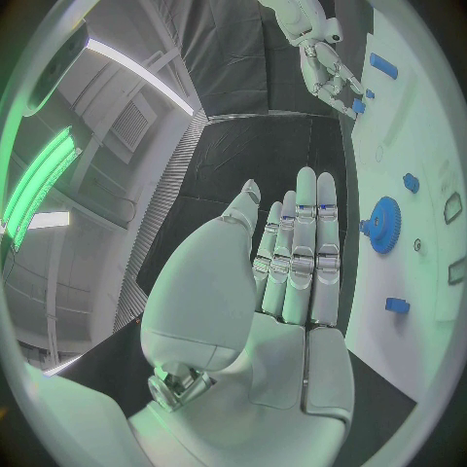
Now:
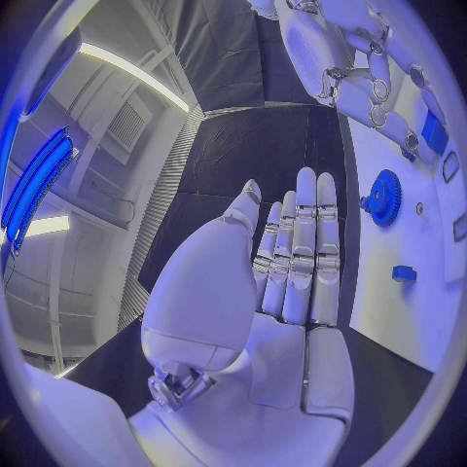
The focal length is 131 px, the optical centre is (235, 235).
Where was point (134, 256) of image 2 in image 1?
[133, 256]
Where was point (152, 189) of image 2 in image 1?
[153, 190]
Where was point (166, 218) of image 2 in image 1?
[167, 221]
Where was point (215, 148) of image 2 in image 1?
[218, 154]
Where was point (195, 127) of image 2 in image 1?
[198, 131]
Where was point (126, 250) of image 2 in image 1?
[126, 249]
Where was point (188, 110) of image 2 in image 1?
[192, 114]
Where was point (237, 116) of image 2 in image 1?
[241, 123]
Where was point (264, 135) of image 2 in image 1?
[266, 144]
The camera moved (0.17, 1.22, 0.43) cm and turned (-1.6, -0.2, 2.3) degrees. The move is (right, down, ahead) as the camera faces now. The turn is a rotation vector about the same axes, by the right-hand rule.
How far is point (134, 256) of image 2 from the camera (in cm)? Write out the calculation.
In image 1: (133, 256)
Lens distortion: too large to triangulate
Depth by eye ≈ 121.6 cm
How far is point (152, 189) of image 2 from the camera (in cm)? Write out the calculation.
In image 1: (153, 190)
Lens distortion: too large to triangulate
Depth by eye ≈ 136.2 cm
